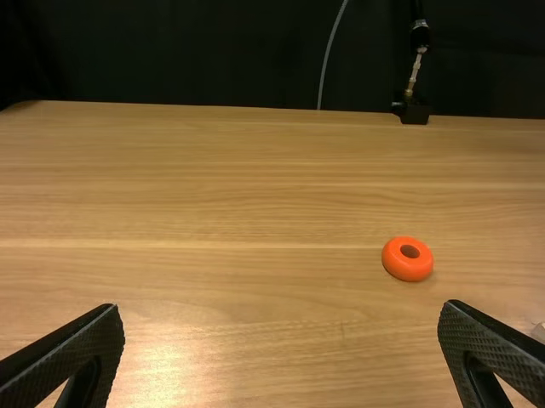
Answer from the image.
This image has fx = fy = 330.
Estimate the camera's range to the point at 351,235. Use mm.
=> 330 mm.
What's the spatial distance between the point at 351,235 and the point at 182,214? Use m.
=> 0.17 m.
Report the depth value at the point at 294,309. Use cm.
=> 26 cm.
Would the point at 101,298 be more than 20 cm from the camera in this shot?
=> Yep.
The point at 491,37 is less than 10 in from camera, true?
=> Nope.
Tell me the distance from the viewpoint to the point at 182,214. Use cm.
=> 34 cm.
